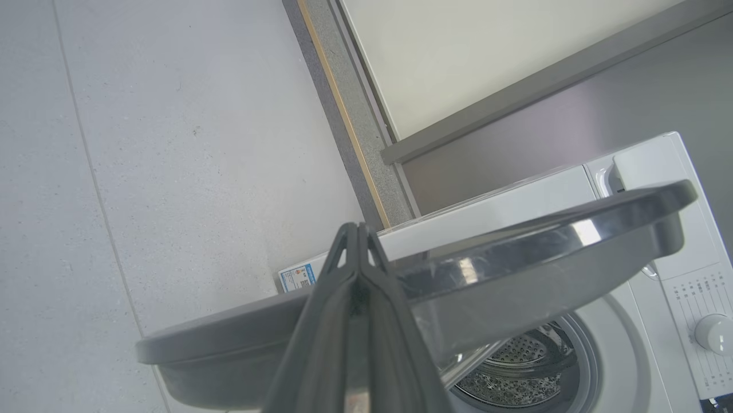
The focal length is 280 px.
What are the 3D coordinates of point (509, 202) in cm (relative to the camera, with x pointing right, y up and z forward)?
(23.6, 0.0, 47.2)

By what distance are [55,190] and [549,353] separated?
35.64 inches

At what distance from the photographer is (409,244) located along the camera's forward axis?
1.764 ft

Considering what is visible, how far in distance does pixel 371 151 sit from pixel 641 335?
980mm

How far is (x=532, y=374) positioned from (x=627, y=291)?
217mm

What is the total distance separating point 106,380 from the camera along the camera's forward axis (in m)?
0.44

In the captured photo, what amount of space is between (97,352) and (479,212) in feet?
2.24

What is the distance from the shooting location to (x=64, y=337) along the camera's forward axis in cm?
41.4

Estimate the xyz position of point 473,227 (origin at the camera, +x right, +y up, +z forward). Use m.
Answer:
(0.185, -0.045, 0.499)

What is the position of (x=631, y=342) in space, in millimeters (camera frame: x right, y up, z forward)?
(407, -215, 419)

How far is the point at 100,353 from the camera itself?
444 mm

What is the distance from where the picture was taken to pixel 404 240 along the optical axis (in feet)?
1.78

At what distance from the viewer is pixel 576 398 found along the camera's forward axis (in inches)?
18.51

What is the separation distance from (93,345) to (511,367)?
0.72 metres

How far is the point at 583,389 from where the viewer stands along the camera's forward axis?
46.6 cm

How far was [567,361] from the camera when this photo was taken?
475mm

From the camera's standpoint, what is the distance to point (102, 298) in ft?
1.55

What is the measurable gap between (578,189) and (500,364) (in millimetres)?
346
